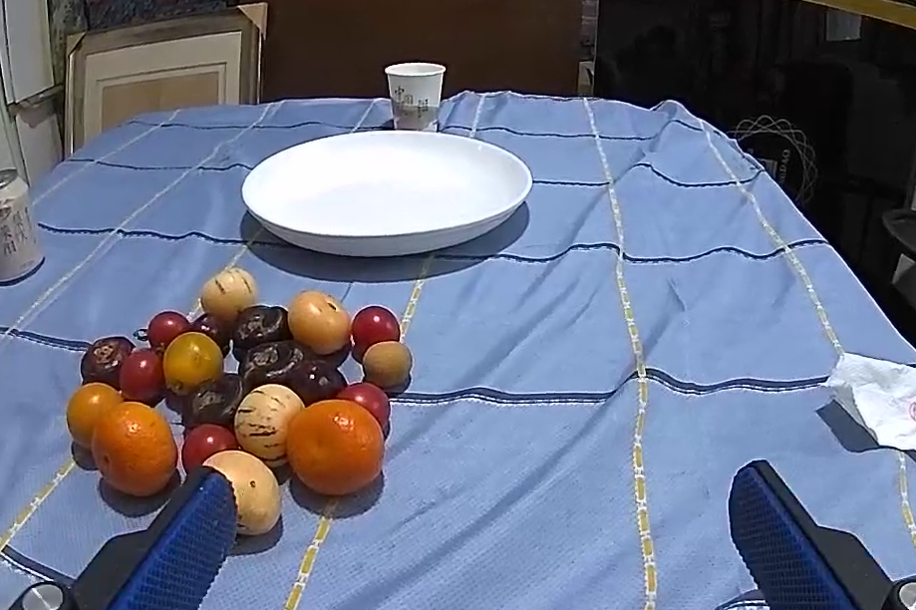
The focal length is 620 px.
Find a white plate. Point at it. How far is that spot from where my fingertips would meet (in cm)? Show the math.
Where the fingertips would meet: at (492, 466), depth: about 12.9 cm
White plate: at (380, 190), depth: about 57.9 cm
Ahead = object depth - fingertip depth = 57.9 - 12.9 = 45.0 cm
Right of the fingertips: about -10.4 cm
Down from the fingertips: about -13.9 cm
Distance = sqrt(ahead^2 + right^2 + down^2) = sqrt(45.0^2 + (-10.4)^2 + (-13.9)^2) = 48.2 cm
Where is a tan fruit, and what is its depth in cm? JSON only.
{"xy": [258, 491], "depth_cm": 24.2}
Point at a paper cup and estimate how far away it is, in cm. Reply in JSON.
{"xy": [413, 83], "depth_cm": 69.4}
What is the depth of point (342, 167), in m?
0.604
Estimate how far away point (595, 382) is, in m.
0.356
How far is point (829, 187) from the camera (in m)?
1.507
